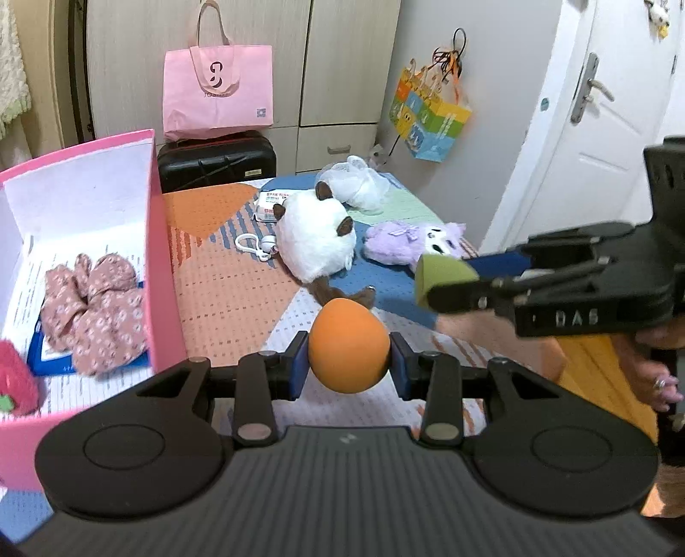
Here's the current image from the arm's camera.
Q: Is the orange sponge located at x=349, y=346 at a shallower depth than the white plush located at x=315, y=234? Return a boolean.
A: true
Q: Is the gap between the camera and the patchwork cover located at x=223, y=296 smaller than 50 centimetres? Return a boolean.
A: true
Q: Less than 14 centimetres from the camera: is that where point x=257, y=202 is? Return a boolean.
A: false
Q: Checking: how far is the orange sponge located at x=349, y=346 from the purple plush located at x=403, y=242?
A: 19.4 centimetres
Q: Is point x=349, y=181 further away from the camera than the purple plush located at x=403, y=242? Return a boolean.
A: true
